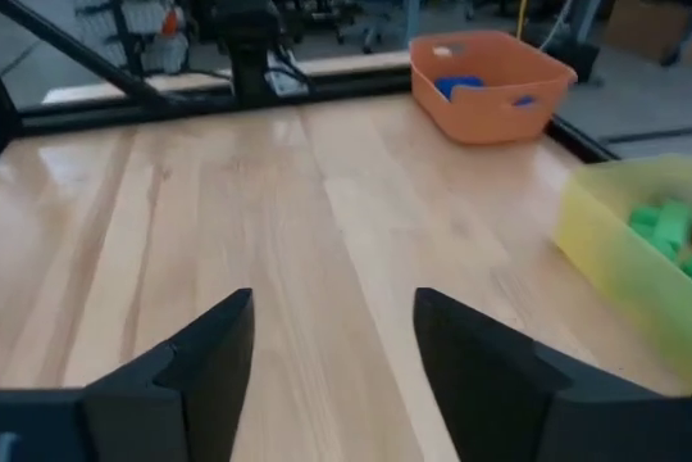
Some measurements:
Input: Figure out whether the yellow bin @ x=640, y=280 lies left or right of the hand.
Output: right
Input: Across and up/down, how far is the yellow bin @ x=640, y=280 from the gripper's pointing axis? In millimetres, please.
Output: right: 231 and down: 75
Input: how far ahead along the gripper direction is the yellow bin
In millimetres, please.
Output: 161
